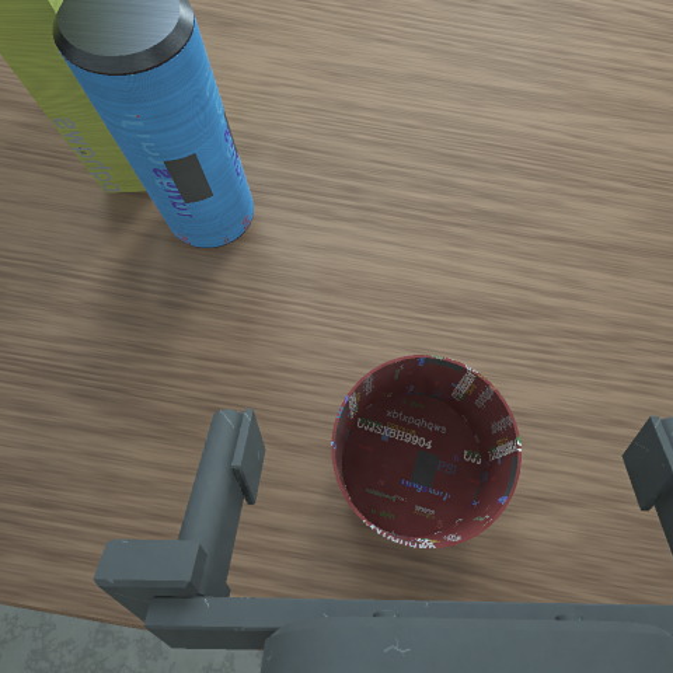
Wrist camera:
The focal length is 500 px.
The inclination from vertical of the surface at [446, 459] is 90°.
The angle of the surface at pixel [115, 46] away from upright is 90°.
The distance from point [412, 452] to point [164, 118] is 19.3cm.
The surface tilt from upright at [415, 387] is 3°.
